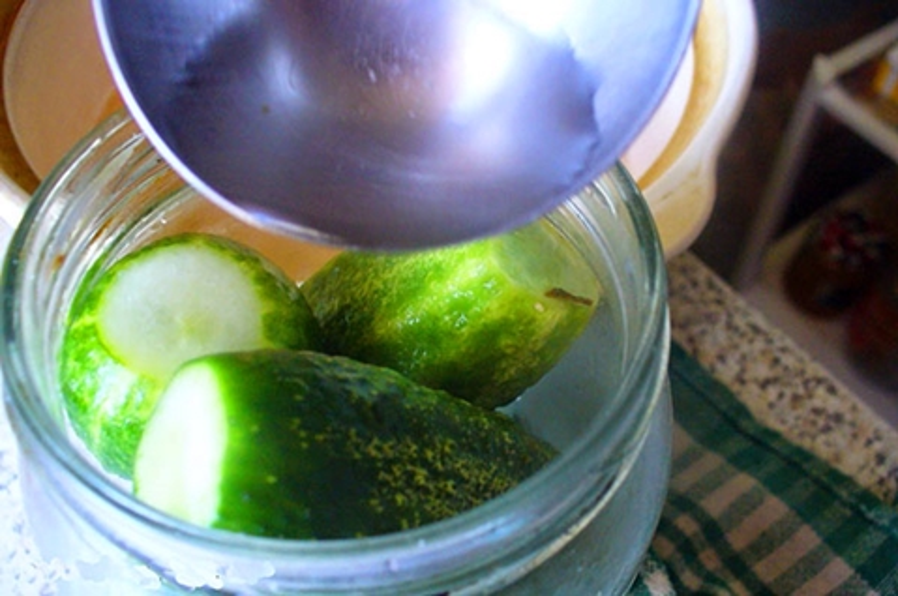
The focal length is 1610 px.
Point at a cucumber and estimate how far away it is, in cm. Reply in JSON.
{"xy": [321, 448], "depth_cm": 24.5}
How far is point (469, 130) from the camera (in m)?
0.276
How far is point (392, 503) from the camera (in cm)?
24.6
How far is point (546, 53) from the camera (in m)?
0.272
